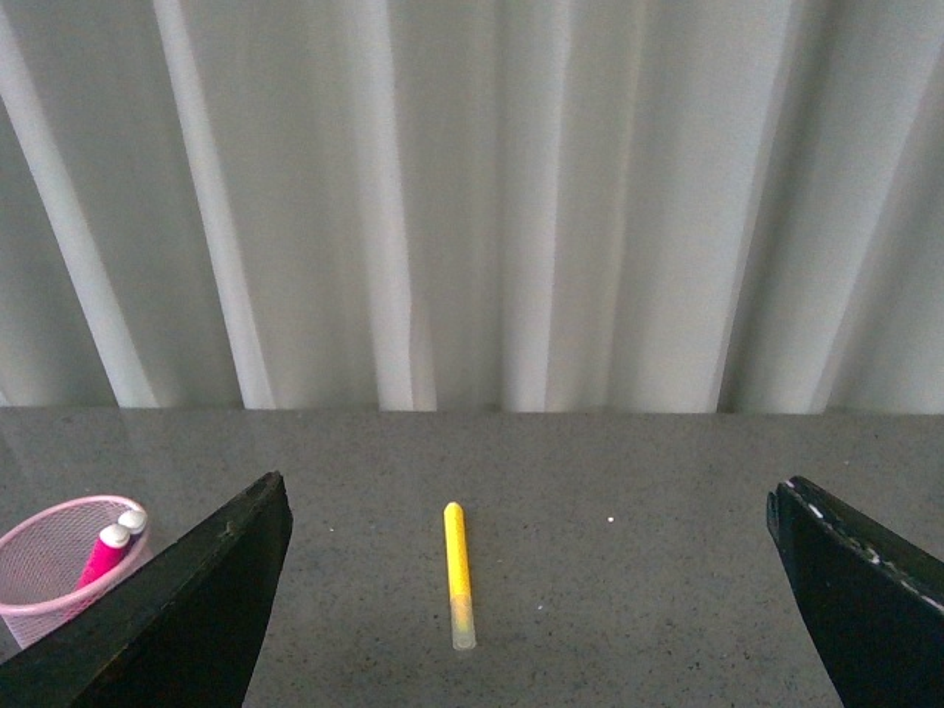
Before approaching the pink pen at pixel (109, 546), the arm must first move 9 inches to the left and 7 inches down.
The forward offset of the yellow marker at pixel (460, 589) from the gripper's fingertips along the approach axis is 8 inches.
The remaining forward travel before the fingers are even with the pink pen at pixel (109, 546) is 6 inches.
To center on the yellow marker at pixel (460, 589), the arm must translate left.
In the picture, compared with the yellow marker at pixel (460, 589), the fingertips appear higher.
